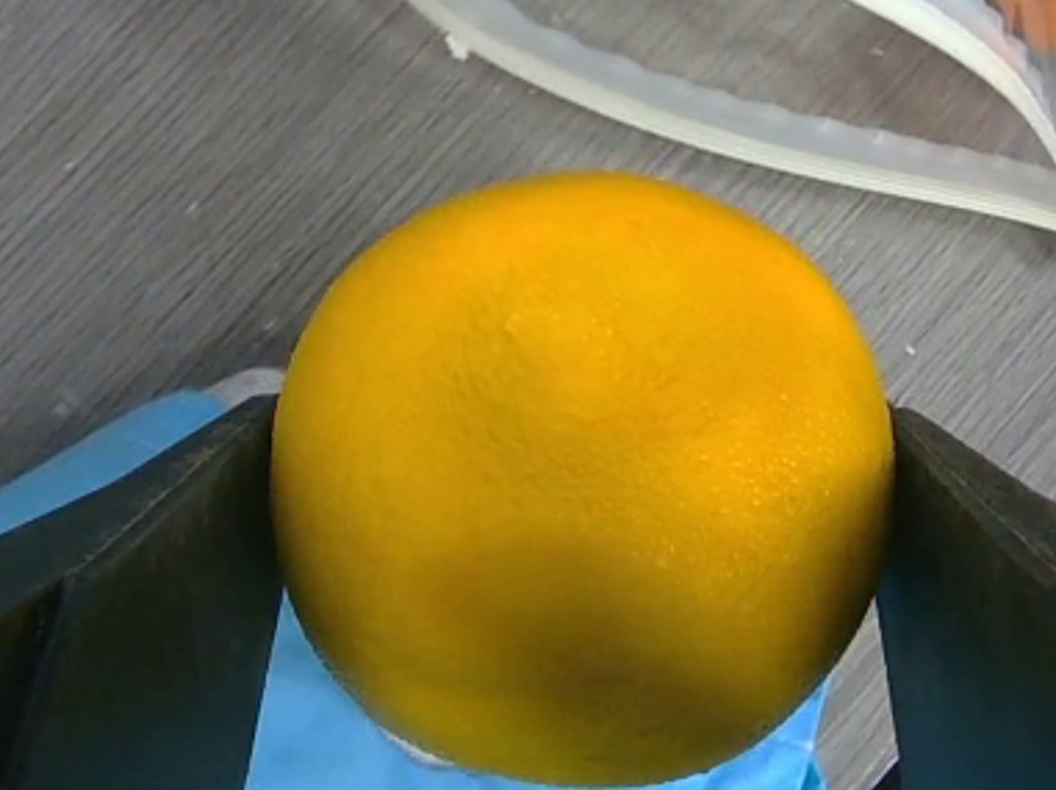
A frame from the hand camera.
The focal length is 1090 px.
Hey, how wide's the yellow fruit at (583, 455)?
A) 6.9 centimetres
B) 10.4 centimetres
A) 6.9 centimetres
